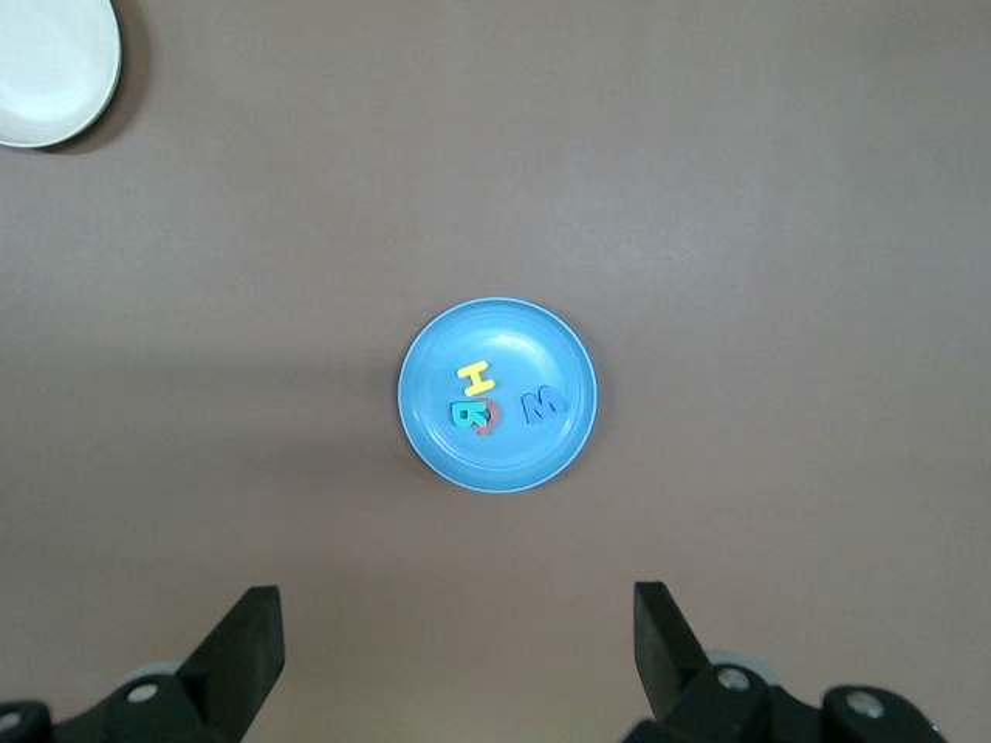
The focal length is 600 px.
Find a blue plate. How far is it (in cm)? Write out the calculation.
Pixel: (497, 378)
Edges: (427, 326), (566, 465)
Size in pixels = √((566 - 427)² + (465 - 326)²) = 197 px
True size ≈ 19.7 cm
Depth = focal length × true size / size in pixels = 600 × 19.7 / 197 = 60.0 cm
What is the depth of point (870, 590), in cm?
63.0
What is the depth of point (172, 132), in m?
0.598
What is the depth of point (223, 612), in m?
0.664
